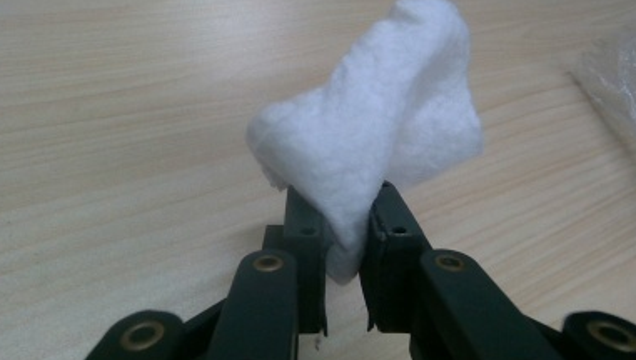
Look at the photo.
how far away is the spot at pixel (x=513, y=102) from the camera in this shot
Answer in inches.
Roughly 9.1 in.
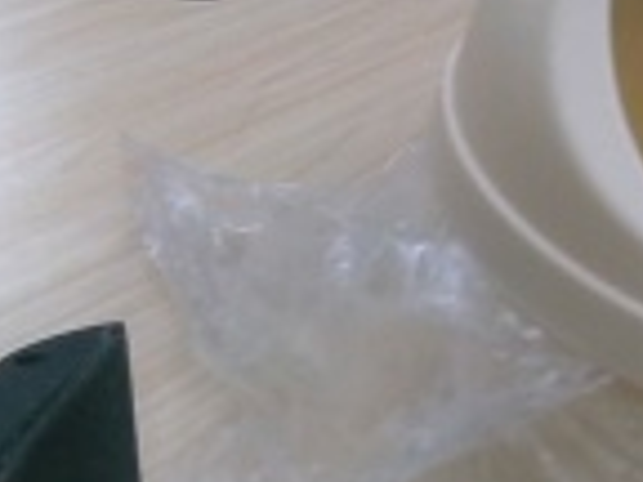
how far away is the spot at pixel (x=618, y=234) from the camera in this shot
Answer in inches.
Roughly 6.0 in.
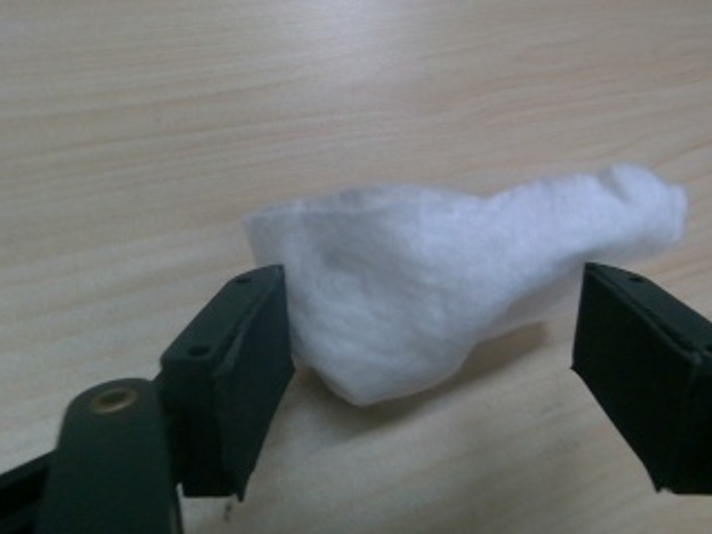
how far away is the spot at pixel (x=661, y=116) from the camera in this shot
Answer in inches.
Roughly 7.3 in.
